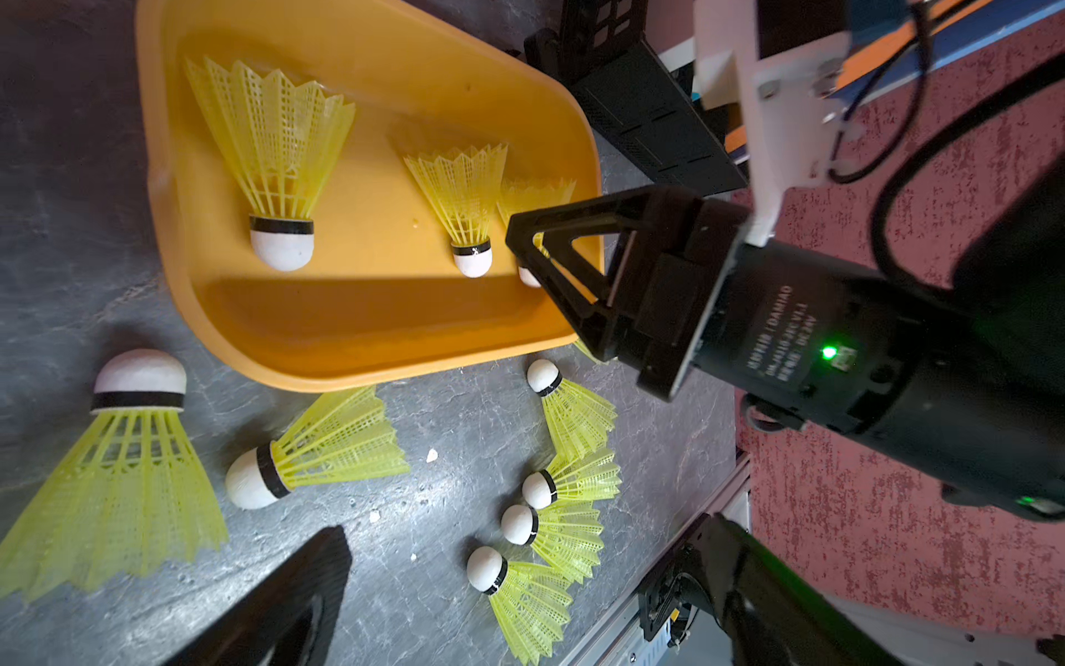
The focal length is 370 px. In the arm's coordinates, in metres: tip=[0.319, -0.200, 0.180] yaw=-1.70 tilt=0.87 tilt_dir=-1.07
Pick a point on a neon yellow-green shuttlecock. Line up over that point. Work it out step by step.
Neon yellow-green shuttlecock: at (338, 445)
Going straight down, the gripper lands at: (360, 443)
Error right in the picture ≈ -0.007 m
Error up in the picture ≈ -0.001 m
Picture right, in the arm's axes = (cos(yaw), sin(yaw)) = (cos(-1.70), sin(-1.70)) = (-0.129, -0.992)
Picture up, in the arm's axes = (-sin(yaw), cos(yaw)) = (0.992, -0.129)
Move = error right × picture right + error up × picture up = -0.007 × (-0.129, -0.992) + (-0.001) × (0.992, -0.129) = (0.000, 0.007) m
Goal = tip + move = (0.319, -0.200) + (0.000, 0.007) = (0.319, -0.193) m
Length of the move = √(0.000² + 0.007²) = 0.007 m
Lined up before moving (within 0.02 m)? 0.007 < 0.02, so yes
